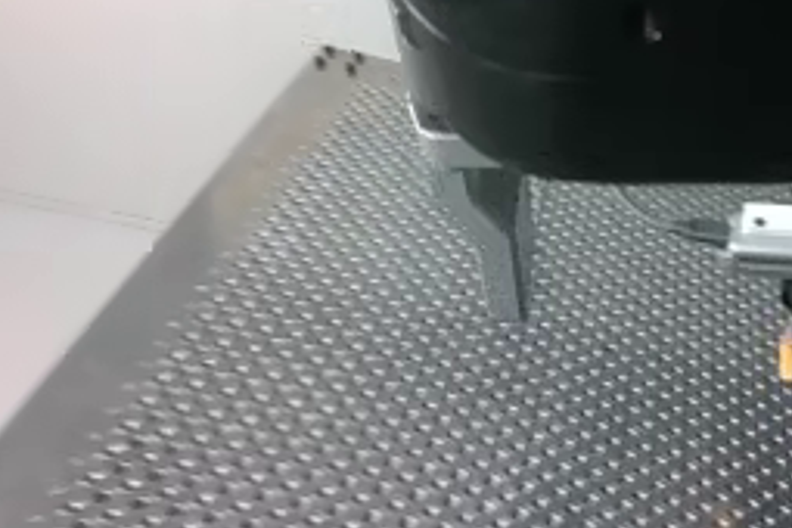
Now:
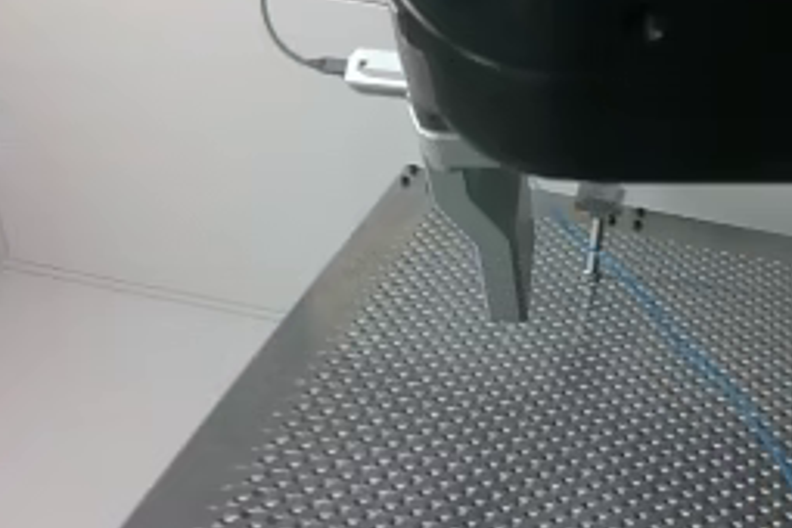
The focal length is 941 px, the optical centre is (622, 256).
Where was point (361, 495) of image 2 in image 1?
[281, 419]
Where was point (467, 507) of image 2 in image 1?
[410, 433]
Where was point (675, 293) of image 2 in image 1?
[636, 196]
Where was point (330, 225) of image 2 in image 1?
[232, 127]
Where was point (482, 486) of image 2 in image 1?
[428, 408]
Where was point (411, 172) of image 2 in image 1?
[327, 53]
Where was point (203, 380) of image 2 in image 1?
[88, 298]
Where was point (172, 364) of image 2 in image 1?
[52, 280]
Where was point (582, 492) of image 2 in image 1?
[544, 414]
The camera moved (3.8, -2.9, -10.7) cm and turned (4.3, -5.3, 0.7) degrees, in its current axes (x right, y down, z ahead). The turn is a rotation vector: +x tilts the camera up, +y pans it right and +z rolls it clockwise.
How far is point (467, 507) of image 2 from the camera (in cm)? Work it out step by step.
In image 1: (410, 433)
Lens distortion: small
Without the rotation = (410, 433) rotated by (-4.3, 5.3, -0.7) degrees = (500, 506)
Disparity in x = 500 - 467 = 33 px
Pixels from centre = 500 - 622 = -122 px
Depth = (focal length × move right - pixels from centre × move ahead) / disparity = (941 × 3.8 - (-122) × (-10.7)) / 33 = (3575.8 - 1305.4) / 33 = 2270.4 / 33 = 68.8 cm
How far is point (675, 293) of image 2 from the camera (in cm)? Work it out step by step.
In image 1: (636, 196)
Lens distortion: small
Without the rotation = (636, 196) rotated by (-4.3, 5.3, -0.7) degrees = (723, 266)
Disparity in x = 723 - 675 = 48 px
Pixels from centre = 723 - 622 = 101 px
Depth = (focal length × move right - pixels from centre × move ahead) / disparity = (941 × 3.8 - 101 × (-10.7)) / 48 = (3575.8 - (-1080.7)) / 48 = 4656.5 / 48 = 97.0 cm
